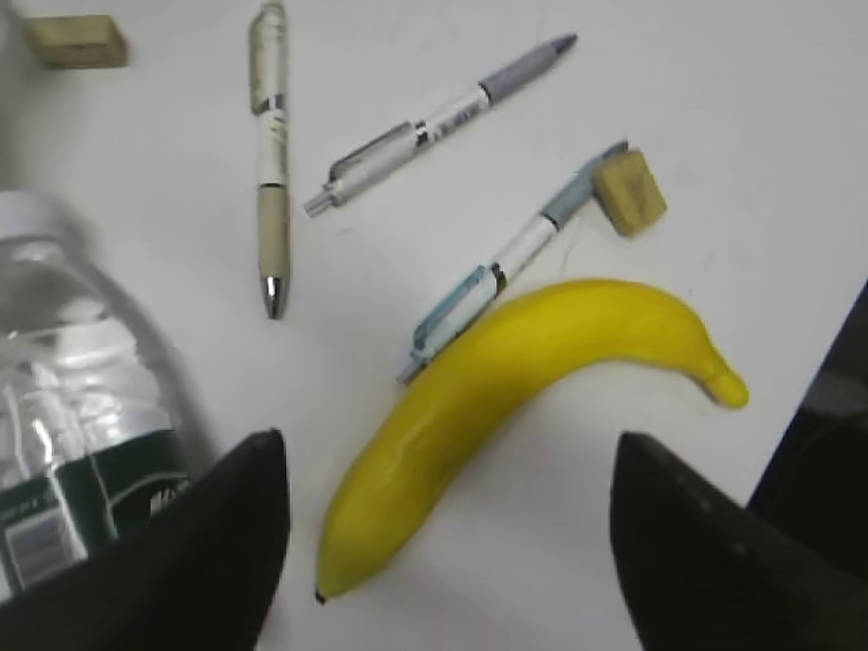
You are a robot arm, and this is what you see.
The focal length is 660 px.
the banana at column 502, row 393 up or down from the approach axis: down
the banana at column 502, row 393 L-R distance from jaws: right: 22 mm
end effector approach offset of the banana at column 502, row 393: 117 mm
